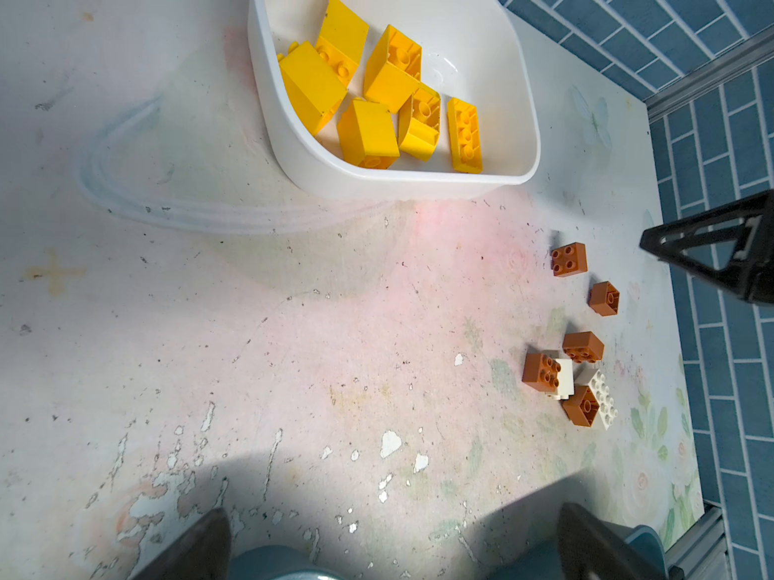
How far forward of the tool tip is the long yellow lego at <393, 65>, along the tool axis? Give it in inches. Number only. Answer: 9.9
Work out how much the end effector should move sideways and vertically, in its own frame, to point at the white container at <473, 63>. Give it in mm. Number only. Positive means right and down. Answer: (+86, -158)
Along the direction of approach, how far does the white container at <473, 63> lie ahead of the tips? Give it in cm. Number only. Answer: 35.2
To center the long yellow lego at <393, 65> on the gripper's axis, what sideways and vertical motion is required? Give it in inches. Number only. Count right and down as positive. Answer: (+0.2, -5.5)
